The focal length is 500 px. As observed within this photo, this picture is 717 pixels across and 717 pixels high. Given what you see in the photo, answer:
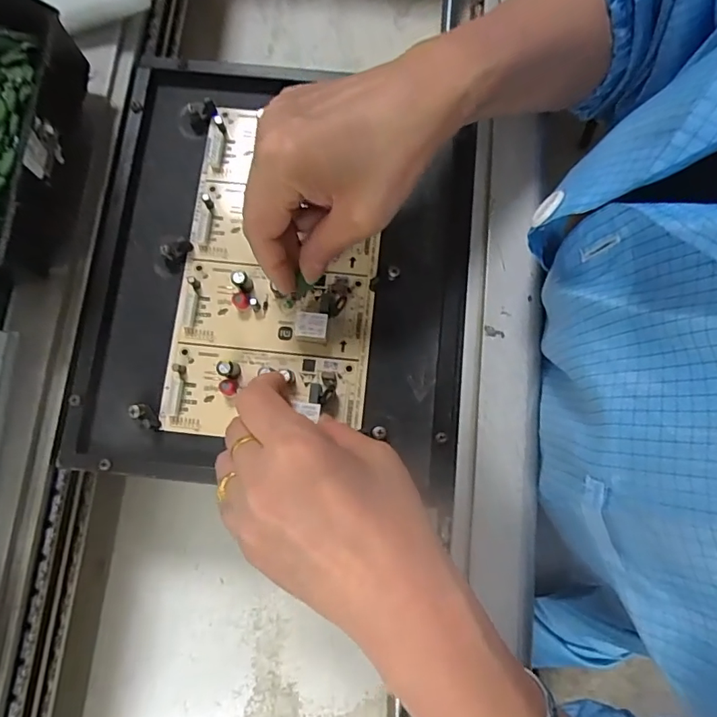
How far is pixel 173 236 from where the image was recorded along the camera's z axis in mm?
331

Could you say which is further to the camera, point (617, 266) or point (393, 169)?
point (393, 169)

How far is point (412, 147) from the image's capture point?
234mm

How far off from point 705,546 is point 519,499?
12.7 centimetres

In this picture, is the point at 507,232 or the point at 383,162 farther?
the point at 507,232

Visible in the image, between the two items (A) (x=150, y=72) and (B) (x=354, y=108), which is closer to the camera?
(B) (x=354, y=108)

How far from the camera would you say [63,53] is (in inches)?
11.68

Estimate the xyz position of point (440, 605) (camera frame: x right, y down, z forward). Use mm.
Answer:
(34, 102, 206)

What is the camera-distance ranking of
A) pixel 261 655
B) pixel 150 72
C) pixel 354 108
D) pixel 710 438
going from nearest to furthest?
1. pixel 710 438
2. pixel 354 108
3. pixel 150 72
4. pixel 261 655

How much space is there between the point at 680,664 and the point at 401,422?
0.170 metres

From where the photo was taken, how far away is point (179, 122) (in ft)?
1.136

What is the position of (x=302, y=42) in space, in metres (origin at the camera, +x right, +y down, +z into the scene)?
(-0.053, -0.299, 0.468)

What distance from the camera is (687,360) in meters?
0.176

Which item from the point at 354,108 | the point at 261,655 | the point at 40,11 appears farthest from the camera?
the point at 261,655

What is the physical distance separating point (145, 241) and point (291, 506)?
216 millimetres

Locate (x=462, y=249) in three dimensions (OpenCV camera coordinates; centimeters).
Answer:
(6.7, -7.0, 31.8)

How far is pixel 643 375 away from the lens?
19.1 centimetres

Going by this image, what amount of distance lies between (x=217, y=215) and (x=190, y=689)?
0.351m

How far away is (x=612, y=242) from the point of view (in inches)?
8.64

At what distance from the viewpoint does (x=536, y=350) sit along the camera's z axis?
0.302m

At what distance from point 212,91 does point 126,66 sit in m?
0.065

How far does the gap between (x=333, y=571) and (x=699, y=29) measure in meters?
0.329

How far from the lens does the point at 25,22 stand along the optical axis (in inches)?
11.02
